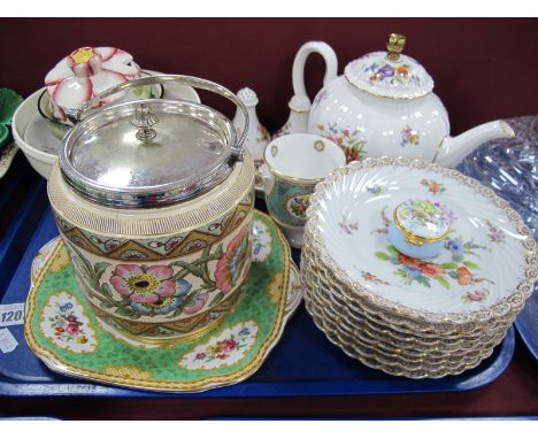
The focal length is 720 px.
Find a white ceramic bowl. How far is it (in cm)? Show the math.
Position in the image: (46, 139)
Edges: (16, 141), (193, 89)
Size in the image = sqrt((193 - 16)^2 + (141 - 89)^2) = 184 px
Physical size: about 18.6 cm
Depth = focal length * physical size / size in the image = 720 * 18.6 / 184 = 72.8 cm
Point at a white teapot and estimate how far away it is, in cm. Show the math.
Position in the image: (385, 107)
Edges: (293, 72), (507, 137)
Size in the image = sqrt((507 - 293)^2 + (137 - 72)^2) = 224 px
Physical size: about 21.1 cm
Depth = focal length * physical size / size in the image = 720 * 21.1 / 224 = 67.8 cm
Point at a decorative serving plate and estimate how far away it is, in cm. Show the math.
Position in the image: (164, 363)
Edges: (27, 338), (293, 310)
Size in the image = sqrt((293 - 27)^2 + (338 - 310)^2) = 267 px
Physical size: about 23.0 cm
Depth = focal length * physical size / size in the image = 720 * 23.0 / 267 = 62.0 cm
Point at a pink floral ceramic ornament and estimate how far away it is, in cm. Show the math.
Position in the image: (87, 77)
Edges: (48, 95), (131, 56)
Size in the image = sqrt((131 - 48)^2 + (95 - 56)^2) = 92 px
Physical size: about 8.5 cm
Depth = focal length * physical size / size in the image = 720 * 8.5 / 92 = 66.5 cm
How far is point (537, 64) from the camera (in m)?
0.79
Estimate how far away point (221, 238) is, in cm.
55.8
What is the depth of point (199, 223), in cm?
53.7
